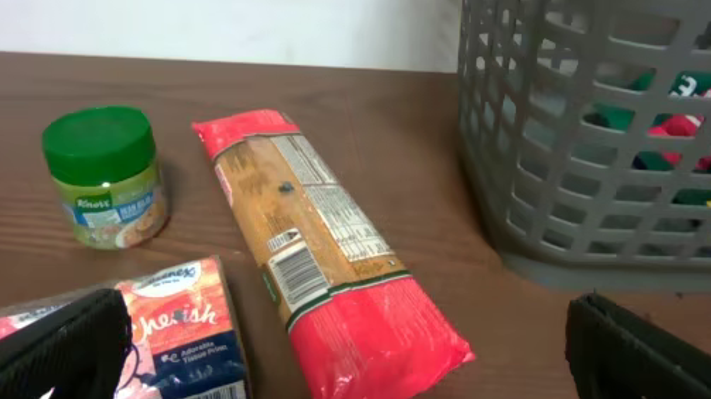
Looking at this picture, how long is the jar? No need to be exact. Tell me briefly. About 10 centimetres, I think.
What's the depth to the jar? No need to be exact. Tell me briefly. Estimated at 29 centimetres.
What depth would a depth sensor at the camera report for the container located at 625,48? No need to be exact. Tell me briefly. 21 centimetres.
